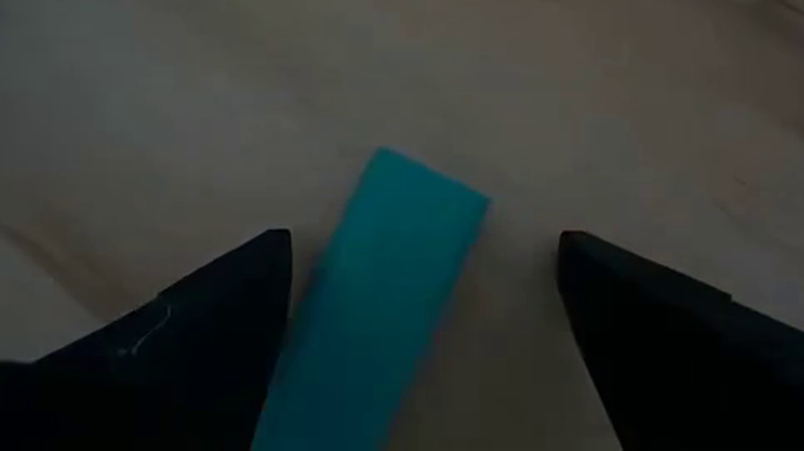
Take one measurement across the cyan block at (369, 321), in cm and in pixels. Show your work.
True size ≈ 2.5 cm
Edge pixels: (304, 291), (428, 349)
Size in the image = √((428 - 304)² + (349 - 291)²) = 137 px
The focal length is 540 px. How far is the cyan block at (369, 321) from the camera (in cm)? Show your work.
Distance = focal length × true size / size in the image = 540 × 2.5 / 137 = 9.9 cm
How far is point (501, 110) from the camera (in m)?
0.116
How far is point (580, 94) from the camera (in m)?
0.115
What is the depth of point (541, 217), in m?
0.112
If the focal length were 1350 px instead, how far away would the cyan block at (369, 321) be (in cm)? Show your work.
Distance = focal length × true size / size in the image = 1350 × 2.5 / 137 = 24.6 cm
